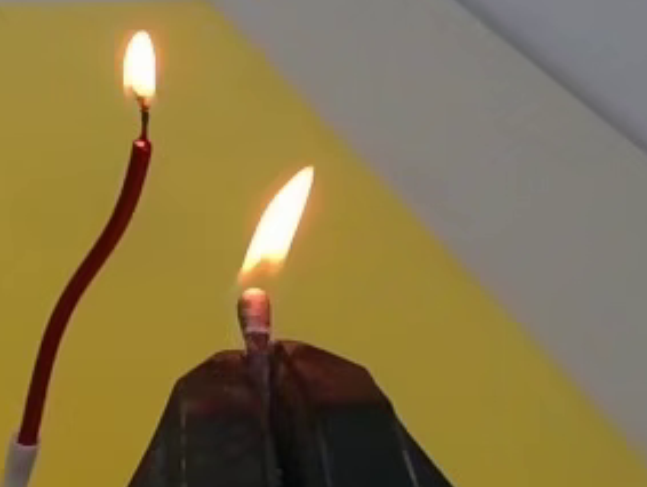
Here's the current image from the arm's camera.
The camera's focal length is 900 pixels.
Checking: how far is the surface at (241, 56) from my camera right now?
18.7 inches
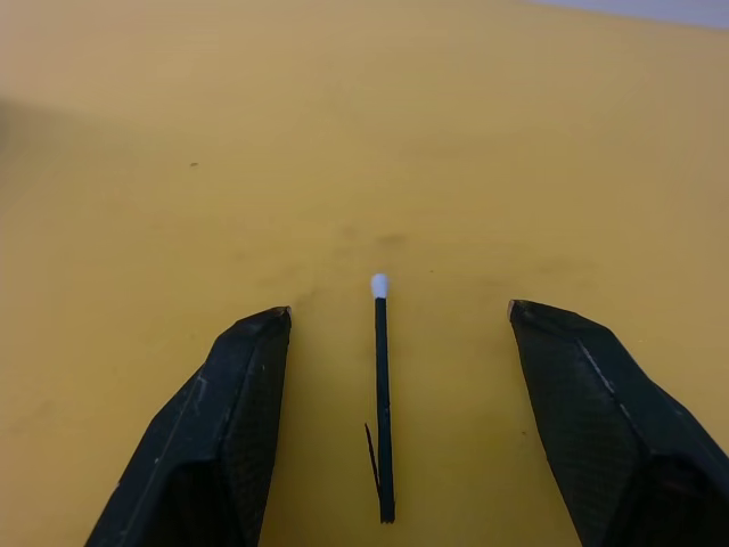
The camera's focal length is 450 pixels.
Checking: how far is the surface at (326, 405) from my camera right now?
3.5 inches
